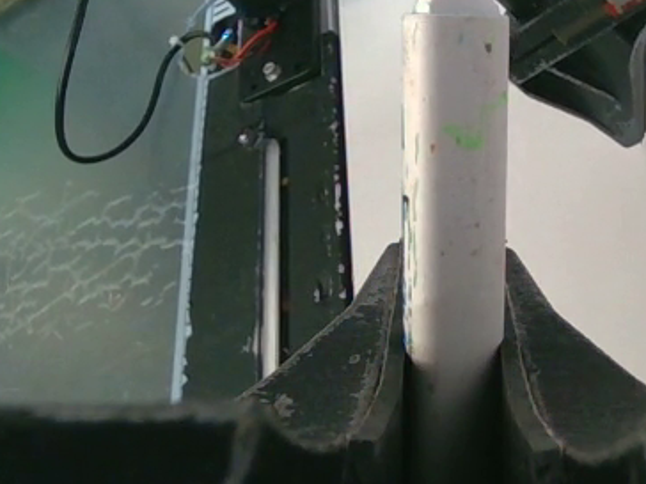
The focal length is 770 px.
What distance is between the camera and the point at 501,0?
32.0 cm

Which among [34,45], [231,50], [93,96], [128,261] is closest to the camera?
[128,261]

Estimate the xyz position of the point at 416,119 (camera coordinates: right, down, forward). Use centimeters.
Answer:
(1.1, -1.4, 8.6)

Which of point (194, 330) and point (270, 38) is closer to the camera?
point (194, 330)

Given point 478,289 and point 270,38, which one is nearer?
point 478,289

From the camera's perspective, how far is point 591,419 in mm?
70

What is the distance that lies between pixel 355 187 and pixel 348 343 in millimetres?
408

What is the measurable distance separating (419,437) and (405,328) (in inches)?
0.52

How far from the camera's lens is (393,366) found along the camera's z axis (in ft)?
0.30

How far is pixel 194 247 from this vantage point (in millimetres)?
559

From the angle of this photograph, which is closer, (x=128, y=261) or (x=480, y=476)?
(x=480, y=476)

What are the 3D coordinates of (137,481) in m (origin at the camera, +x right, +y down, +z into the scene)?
(-0.008, 0.010, 0.035)

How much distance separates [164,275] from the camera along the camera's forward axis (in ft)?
1.85

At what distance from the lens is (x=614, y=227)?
0.38 metres

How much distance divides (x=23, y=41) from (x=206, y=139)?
365 mm

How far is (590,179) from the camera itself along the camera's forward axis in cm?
40.3

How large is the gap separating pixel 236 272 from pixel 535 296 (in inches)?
16.62

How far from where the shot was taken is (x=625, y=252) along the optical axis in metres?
0.37

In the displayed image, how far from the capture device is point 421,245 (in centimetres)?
8.8

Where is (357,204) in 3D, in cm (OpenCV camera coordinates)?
(2.3, -2.4, 49.6)

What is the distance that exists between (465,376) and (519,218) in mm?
345

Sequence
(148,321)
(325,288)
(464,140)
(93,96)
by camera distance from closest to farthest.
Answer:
(464,140) < (325,288) < (148,321) < (93,96)

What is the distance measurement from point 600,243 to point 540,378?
0.33 m
